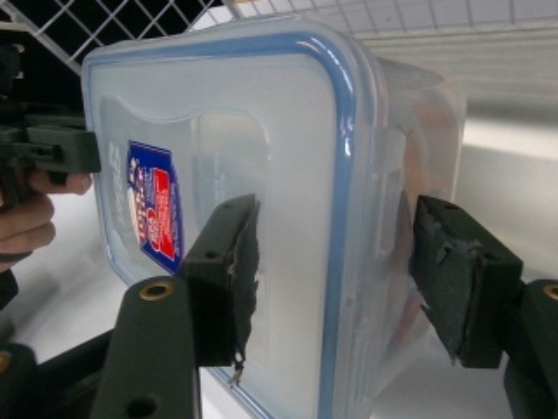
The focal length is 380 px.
[INFO] the spot at pixel [49, 376] → the lid @ [234, 114] length: 7.3 cm
[INFO] distance camera to the lid @ [234, 114]: 10.6 cm
[INFO] farther item, the spot at pixel [49, 376] vs the spot at pixel [490, 84]: The spot at pixel [490, 84]
[INFO] the spot at pixel [129, 140] depth: 19.2 cm
[INFO] the spot at pixel [360, 320] depth from viewpoint: 8.7 cm
[INFO] depth to the spot at pixel [440, 255]: 8.3 cm
[INFO] the spot at pixel [374, 79] observed depth: 7.5 cm
[INFO] measured distance the spot at pixel [360, 320] to the spot at pixel [374, 79]: 5.3 cm
